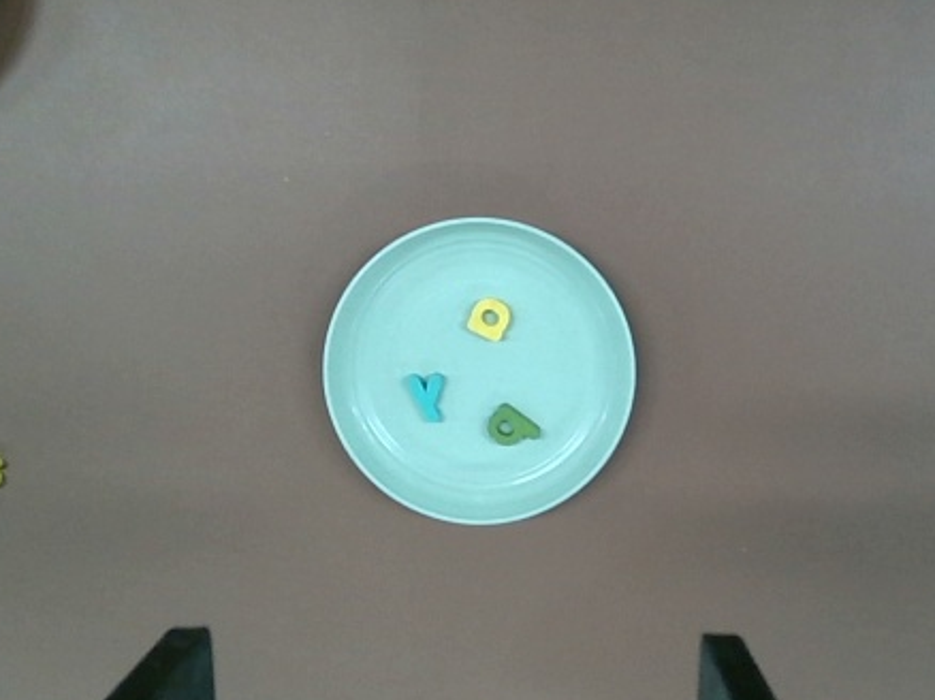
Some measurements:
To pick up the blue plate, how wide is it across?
Somewhere near 19.9cm.
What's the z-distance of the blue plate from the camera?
The blue plate sits about 55.5cm away.
